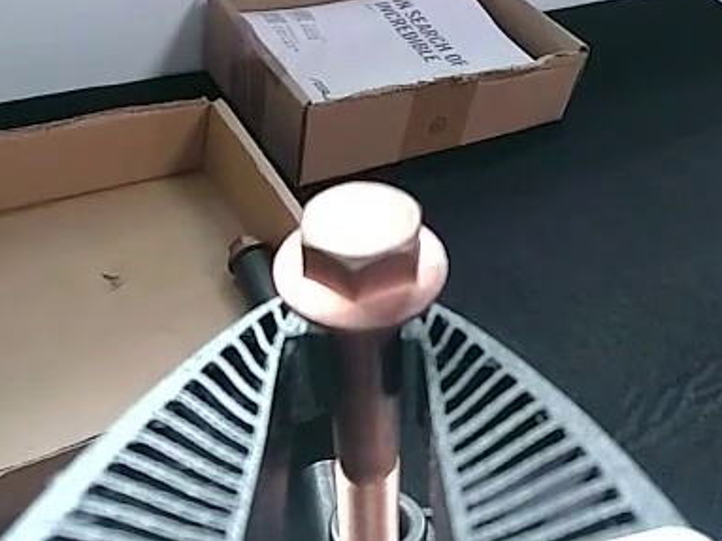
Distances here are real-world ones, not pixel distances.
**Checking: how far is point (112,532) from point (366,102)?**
Straight line: 0.336 metres.

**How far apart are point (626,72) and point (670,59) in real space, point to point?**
About 0.061 metres, straight-line.

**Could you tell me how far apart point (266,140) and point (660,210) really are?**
About 0.234 metres apart.

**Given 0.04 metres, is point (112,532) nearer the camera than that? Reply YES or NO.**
NO.

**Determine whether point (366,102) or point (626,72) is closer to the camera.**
Point (366,102) is nearer.

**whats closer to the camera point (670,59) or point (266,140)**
That's point (266,140).

